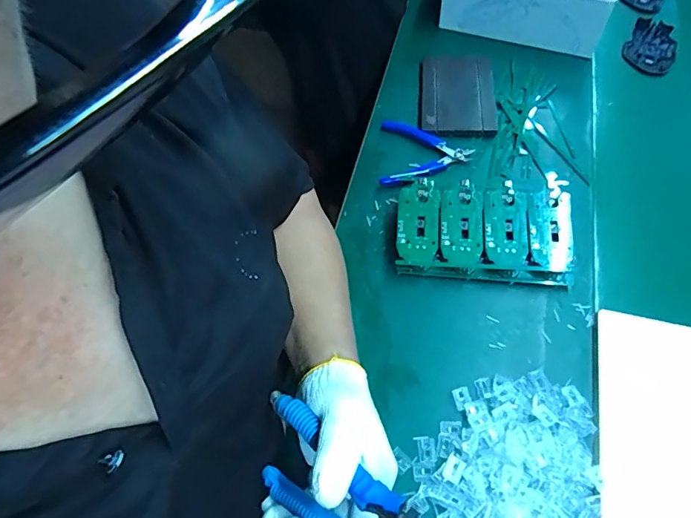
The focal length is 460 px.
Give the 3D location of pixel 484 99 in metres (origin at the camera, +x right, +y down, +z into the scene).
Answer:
(0.182, -0.208, 0.592)

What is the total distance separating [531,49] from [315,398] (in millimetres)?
571

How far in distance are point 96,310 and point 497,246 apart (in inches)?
14.92

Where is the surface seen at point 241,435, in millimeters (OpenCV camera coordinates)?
(-76, 131, 347)

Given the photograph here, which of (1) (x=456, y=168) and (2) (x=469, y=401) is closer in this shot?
(2) (x=469, y=401)

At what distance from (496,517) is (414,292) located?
0.221 meters

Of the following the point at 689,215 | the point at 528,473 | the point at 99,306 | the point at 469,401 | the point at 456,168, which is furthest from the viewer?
the point at 689,215

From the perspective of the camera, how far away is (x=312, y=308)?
41.6 centimetres

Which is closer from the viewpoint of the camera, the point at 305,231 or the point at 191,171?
the point at 191,171

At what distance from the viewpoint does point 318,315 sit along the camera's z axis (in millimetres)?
412

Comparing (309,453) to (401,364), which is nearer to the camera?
(309,453)

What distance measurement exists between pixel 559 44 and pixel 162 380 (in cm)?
63.8

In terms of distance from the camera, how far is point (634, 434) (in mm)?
417

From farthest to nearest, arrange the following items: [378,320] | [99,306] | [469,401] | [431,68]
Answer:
1. [431,68]
2. [378,320]
3. [469,401]
4. [99,306]

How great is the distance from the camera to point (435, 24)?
677 mm

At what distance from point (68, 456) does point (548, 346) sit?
1.351ft

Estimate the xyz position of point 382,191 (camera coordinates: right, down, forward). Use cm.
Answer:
(4.5, -8.1, 55.0)

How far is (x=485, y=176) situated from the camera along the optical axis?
1.796 feet

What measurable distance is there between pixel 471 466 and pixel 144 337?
0.994ft

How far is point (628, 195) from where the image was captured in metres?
0.713

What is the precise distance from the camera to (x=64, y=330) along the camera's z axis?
0.676 feet

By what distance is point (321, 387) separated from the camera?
1.169 ft

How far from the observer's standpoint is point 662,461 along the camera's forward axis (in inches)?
15.93
